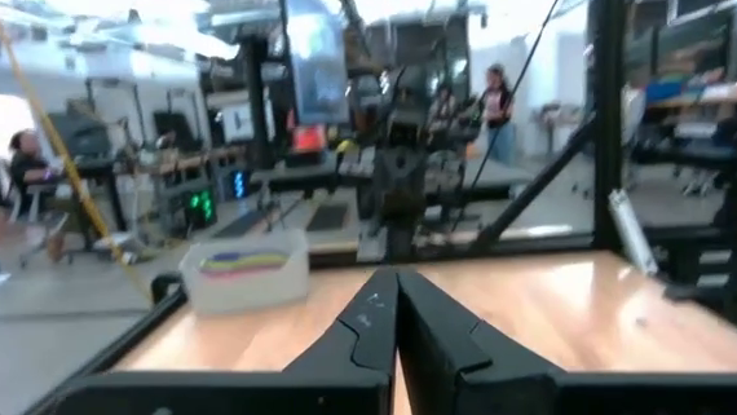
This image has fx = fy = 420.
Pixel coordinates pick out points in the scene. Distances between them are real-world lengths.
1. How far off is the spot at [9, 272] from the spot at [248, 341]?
roughly 15.2 ft
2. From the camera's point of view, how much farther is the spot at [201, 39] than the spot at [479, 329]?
roughly 15.7 ft
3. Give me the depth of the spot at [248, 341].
roughly 1.7 ft
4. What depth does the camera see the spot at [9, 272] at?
roughly 12.6 ft
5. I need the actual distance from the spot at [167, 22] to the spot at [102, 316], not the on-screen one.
roughly 11.7 ft
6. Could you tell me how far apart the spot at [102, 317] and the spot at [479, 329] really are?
roughly 10.6 ft
